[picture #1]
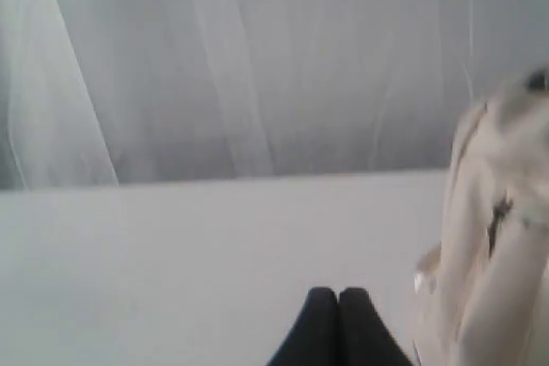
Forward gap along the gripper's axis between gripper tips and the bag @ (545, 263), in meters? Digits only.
0.116
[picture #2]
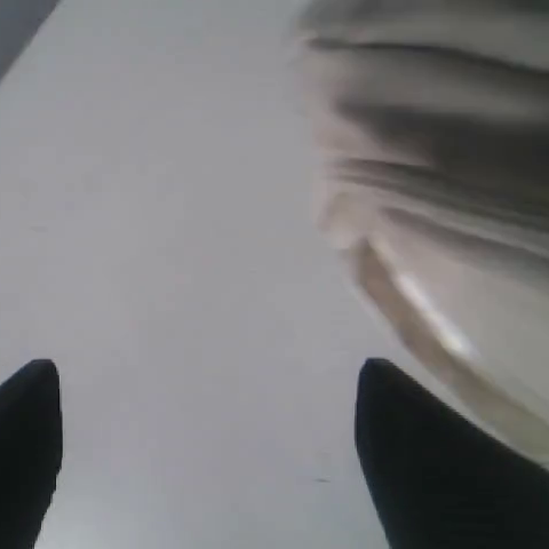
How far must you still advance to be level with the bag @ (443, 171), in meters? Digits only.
0.178
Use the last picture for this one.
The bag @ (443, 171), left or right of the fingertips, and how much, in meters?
0.119 to the right
